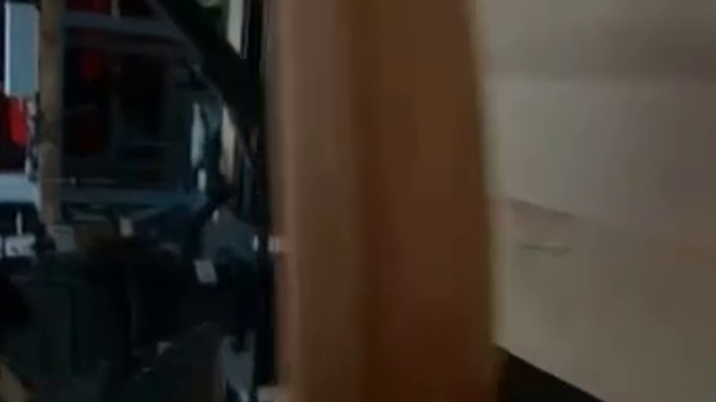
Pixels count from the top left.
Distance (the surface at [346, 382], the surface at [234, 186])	431 mm
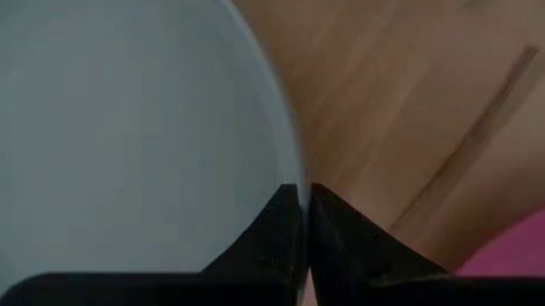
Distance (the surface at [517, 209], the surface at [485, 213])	11 mm
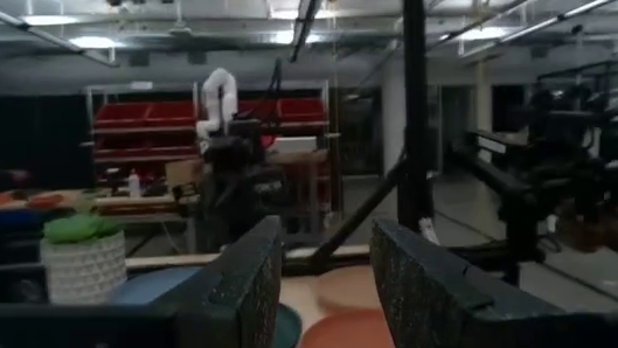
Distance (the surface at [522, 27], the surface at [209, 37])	3566 mm
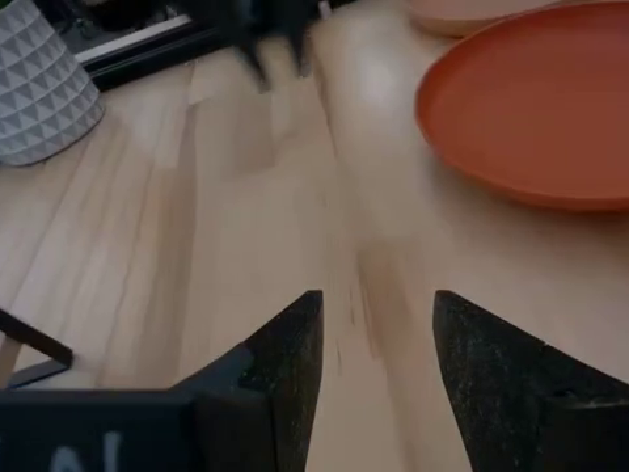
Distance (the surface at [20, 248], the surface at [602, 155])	440 mm
